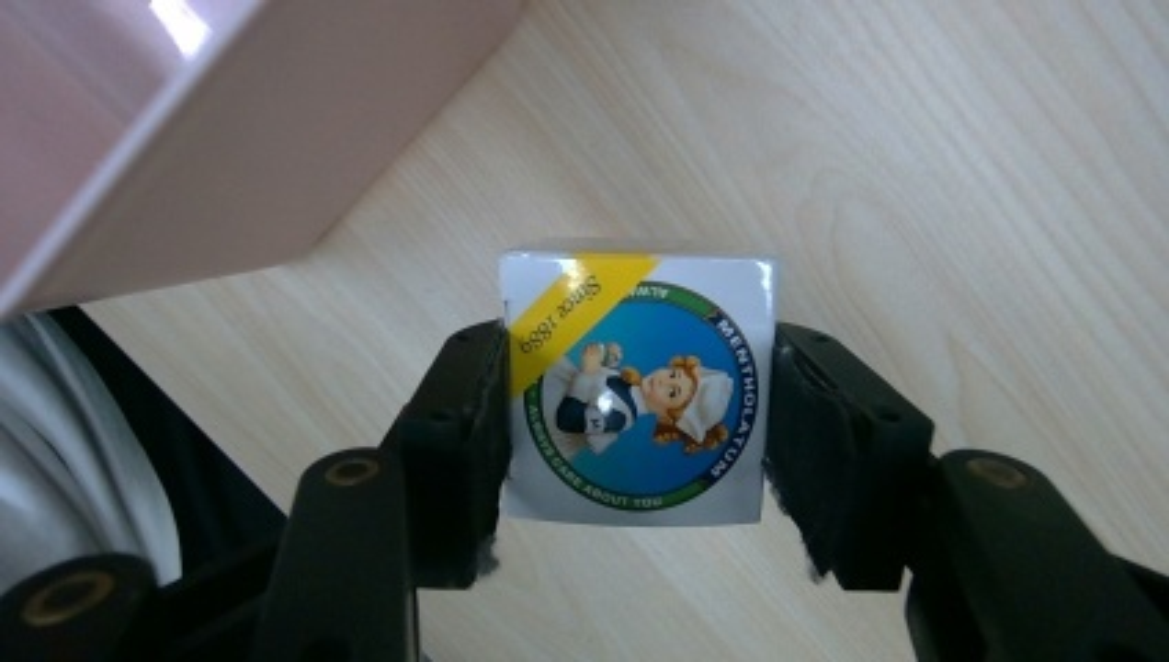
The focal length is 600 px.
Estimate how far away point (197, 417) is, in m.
0.249
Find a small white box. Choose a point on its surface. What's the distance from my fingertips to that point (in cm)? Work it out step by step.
Where the fingertips would meet: pixel (630, 365), depth ≈ 11.2 cm
Small white box: pixel (638, 324), depth ≈ 8.1 cm
Ahead = object depth − fingertip depth = 8.1 − 11.2 = -3.1 cm
Right of the fingertips ≈ -0.1 cm
Down from the fingertips ≈ -0.7 cm
Distance = √(ahead² + right² + down²) = √((-3.1)² + (-0.1)² + (-0.7)²) = 3.2 cm
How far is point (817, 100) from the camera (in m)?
0.216
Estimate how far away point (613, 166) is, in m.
0.223
